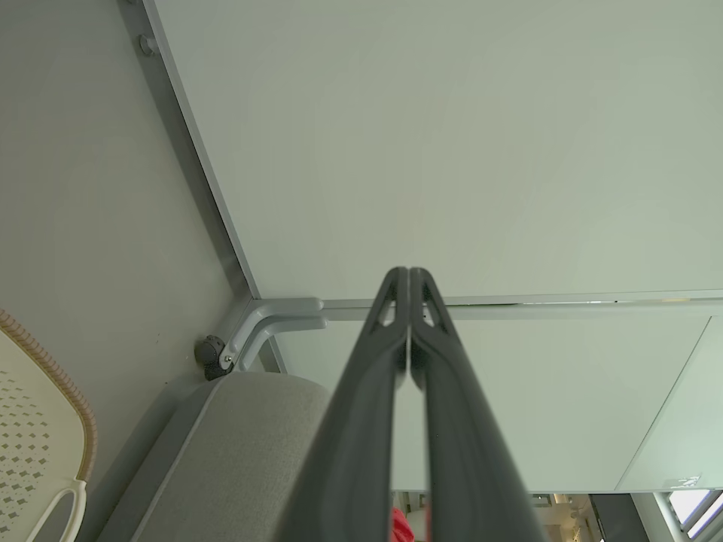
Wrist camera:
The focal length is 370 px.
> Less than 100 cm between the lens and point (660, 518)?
no
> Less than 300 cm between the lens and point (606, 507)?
no
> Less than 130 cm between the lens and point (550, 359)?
yes
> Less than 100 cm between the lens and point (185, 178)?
yes
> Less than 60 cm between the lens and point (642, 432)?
no
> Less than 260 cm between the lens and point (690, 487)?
yes
